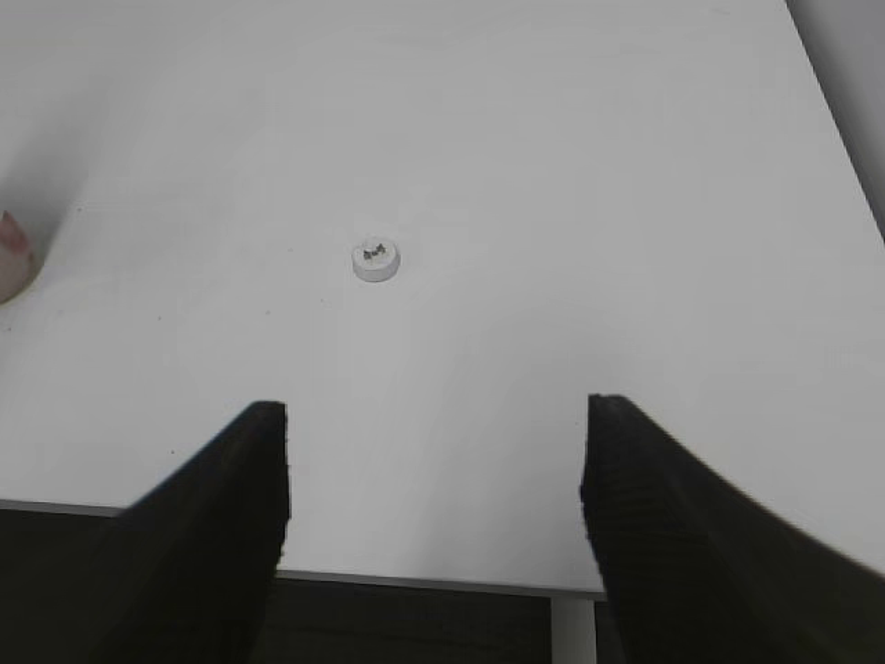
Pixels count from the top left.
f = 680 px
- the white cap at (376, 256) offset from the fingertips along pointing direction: 0.30 m.
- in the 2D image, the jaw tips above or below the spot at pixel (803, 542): Above.
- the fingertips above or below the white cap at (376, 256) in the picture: Below.
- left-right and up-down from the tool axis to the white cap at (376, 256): 0.03 m left, 0.07 m down.
